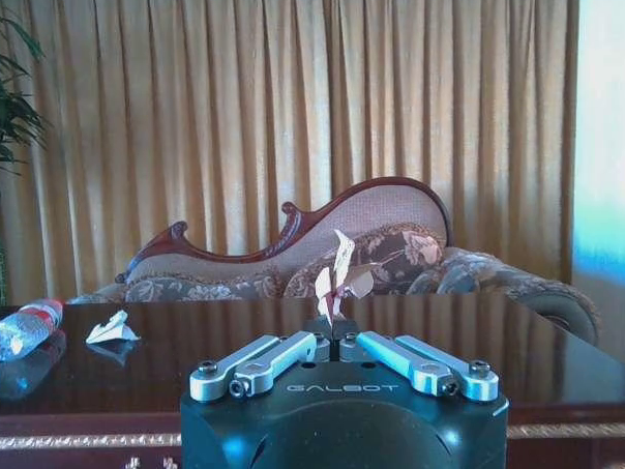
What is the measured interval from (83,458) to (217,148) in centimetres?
226.2

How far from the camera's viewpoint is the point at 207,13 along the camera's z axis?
2453mm

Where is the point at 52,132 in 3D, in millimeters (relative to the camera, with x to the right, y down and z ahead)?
(-1645, -649, 2524)

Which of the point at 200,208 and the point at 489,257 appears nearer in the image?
the point at 489,257

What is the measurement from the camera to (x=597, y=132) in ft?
6.529

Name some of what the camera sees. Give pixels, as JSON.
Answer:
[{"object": "scrap", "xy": [336, 277]}]

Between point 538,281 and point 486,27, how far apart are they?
6.381 ft

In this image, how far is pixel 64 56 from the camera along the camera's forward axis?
2.474 meters

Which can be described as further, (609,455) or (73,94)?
(73,94)

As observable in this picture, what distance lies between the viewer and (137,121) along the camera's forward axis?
252.5cm

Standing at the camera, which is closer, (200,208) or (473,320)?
(473,320)

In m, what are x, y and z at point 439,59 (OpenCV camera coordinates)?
(0.791, -1.093, 2.518)

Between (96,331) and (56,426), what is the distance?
0.223 meters

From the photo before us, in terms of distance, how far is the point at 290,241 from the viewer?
207.4 cm

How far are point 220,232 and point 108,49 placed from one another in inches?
52.20

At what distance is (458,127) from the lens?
2562 mm

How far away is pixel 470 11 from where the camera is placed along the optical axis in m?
2.490

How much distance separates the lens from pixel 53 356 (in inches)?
24.31
